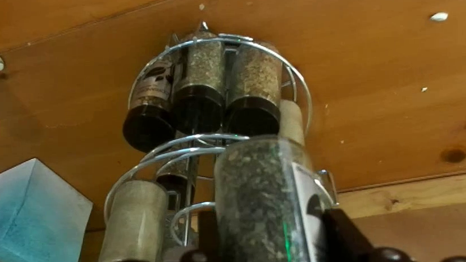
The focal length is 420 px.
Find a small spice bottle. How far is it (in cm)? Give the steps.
Pixel: (255, 79)
Edges: (228, 88), (280, 94)
Size in the image = √((280 − 228)² + (94 − 88)²) = 52 px
Real size ≈ 4.2 cm
Distance from the camera = focal length × real size ÷ size in the image = 420 × 4.2 ÷ 52 = 33.9 cm
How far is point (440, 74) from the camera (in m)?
0.402
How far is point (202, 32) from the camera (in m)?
0.360
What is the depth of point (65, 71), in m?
0.427
